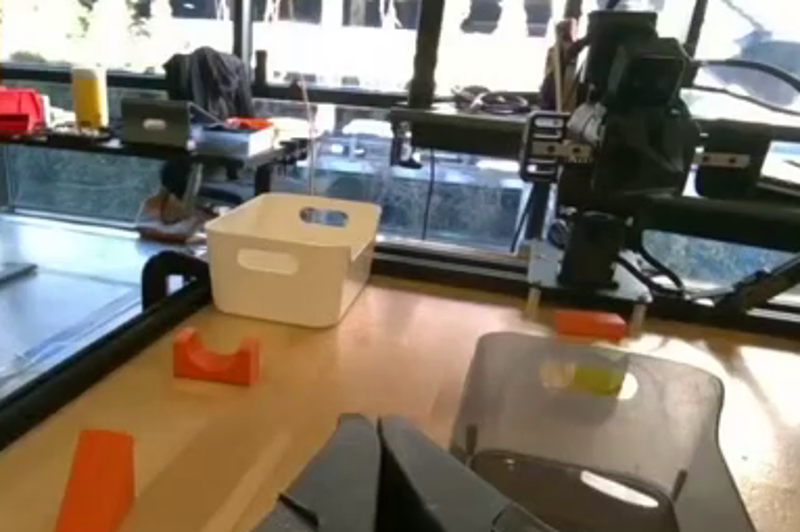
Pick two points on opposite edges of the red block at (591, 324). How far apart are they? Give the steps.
Actual span ≈ 6.8 cm
Opposite edges: (554, 320), (624, 328)
Span in the image = √((624 − 554)² + (328 − 320)²) = 70 px
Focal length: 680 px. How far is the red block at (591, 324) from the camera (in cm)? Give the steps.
Depth = focal length × actual span / span in the image = 680 × 6.8 / 70 = 66.1 cm
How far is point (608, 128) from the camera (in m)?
0.554
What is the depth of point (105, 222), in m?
4.424
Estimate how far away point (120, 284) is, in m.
3.481
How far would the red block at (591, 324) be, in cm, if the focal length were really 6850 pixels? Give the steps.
Depth = focal length × actual span / span in the image = 6850 × 6.8 / 70 = 665.4 cm
